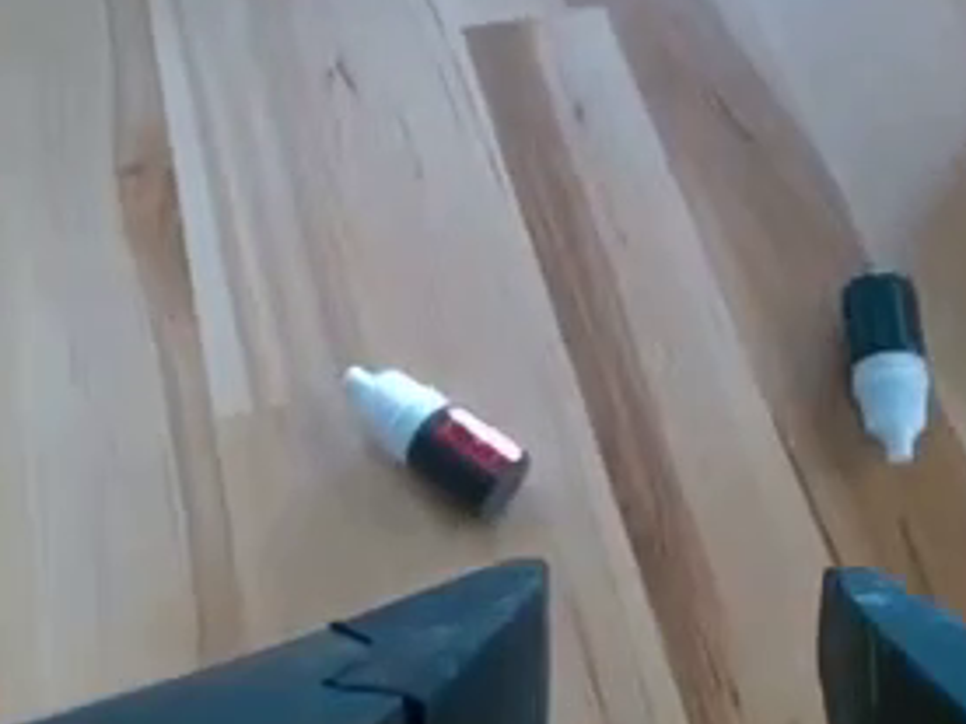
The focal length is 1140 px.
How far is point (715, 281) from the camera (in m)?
0.303
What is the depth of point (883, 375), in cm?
27.5
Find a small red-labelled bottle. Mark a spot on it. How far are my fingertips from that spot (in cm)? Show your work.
Where the fingertips would meet: at (699, 612), depth ~ 10.9 cm
Small red-labelled bottle: at (442, 442), depth ~ 26.0 cm
Forward = object depth - fingertip depth = 26.0 - 10.9 = 15.1 cm
Right of the fingertips ~ -4.4 cm
Down from the fingertips ~ -1.3 cm
Distance = sqrt(forward**2 + right**2 + down**2) = sqrt(15.1**2 + (-4.4)**2 + (-1.3)**2) = 15.8 cm
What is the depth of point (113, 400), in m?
0.275
